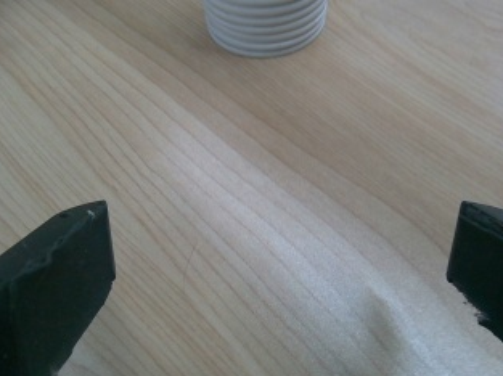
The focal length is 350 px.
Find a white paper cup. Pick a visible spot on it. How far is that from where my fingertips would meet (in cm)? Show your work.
Where the fingertips would meet: at (276, 212), depth ~ 11.2 cm
White paper cup: at (262, 28), depth ~ 17.9 cm
Ahead = object depth - fingertip depth = 17.9 - 11.2 = 6.7 cm
Right of the fingertips ~ -0.1 cm
Down from the fingertips ~ -9.1 cm
Total distance = sqrt(ahead**2 + right**2 + down**2) = sqrt(6.7**2 + (-0.1)**2 + (-9.1)**2) = 11.3 cm
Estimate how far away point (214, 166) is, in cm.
16.2
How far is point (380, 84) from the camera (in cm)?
18.0
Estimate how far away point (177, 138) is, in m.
0.17
